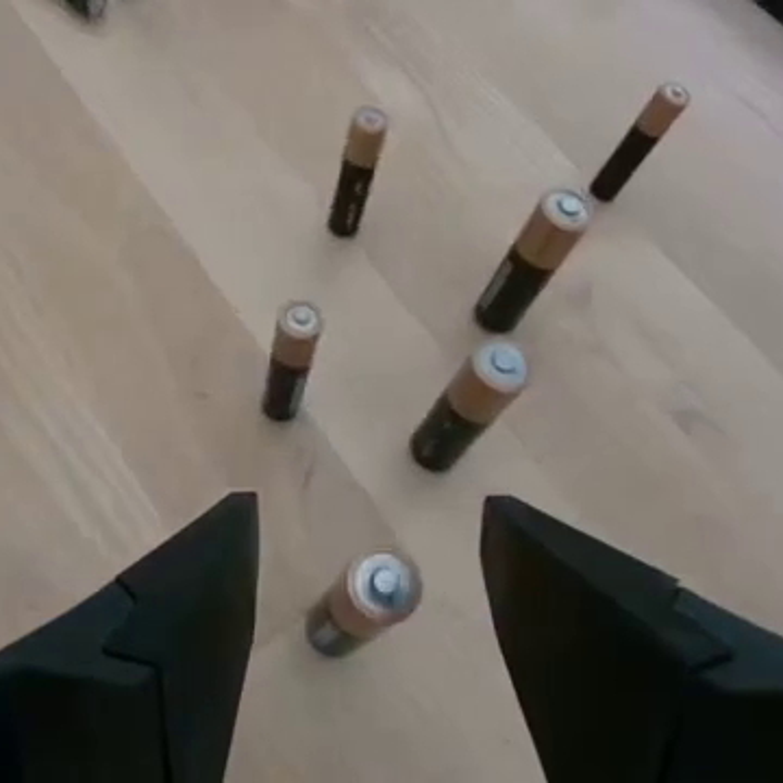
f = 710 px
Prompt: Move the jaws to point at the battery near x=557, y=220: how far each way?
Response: right 0.050 m and up 0.034 m

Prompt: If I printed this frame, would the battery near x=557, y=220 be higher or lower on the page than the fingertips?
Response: higher

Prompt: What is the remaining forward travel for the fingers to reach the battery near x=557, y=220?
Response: about 0.081 m

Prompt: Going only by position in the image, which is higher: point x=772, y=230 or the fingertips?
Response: point x=772, y=230

